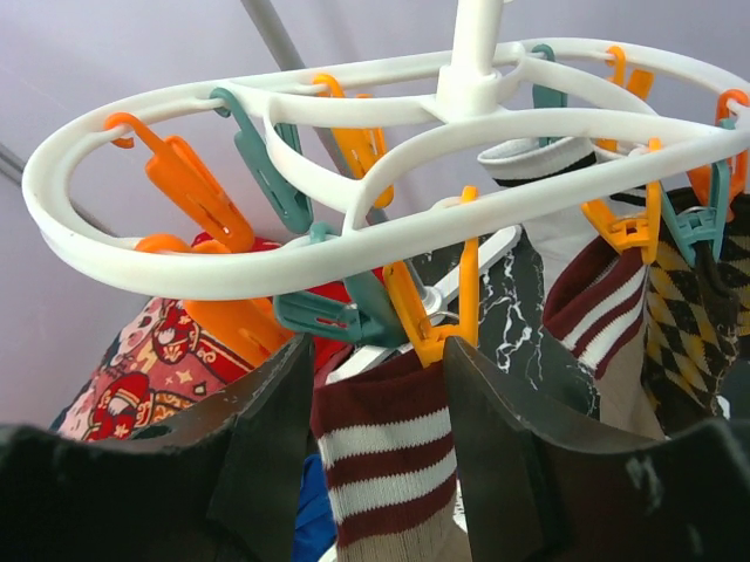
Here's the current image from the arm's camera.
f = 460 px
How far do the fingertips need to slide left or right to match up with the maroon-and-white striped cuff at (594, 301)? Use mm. right 112 millimetres
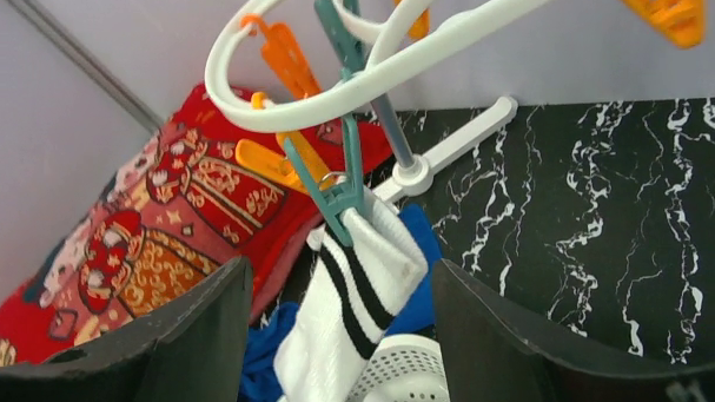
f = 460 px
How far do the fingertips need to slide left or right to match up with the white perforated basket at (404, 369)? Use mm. right 75 millimetres
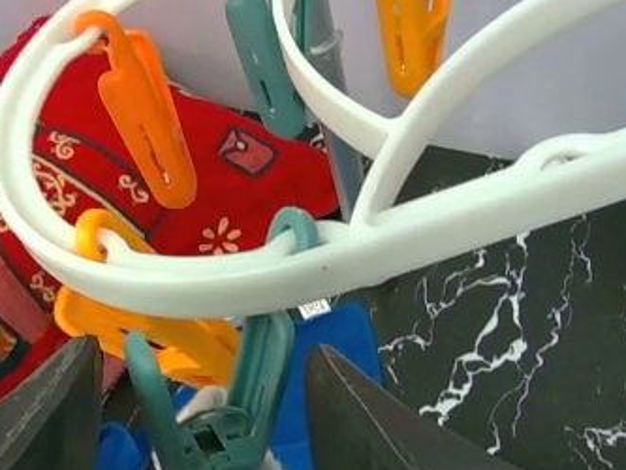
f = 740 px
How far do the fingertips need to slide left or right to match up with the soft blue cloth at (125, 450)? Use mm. left 59 millimetres
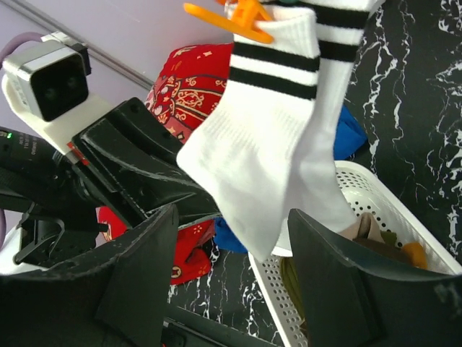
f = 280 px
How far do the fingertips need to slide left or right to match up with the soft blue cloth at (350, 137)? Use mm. right 208 millimetres
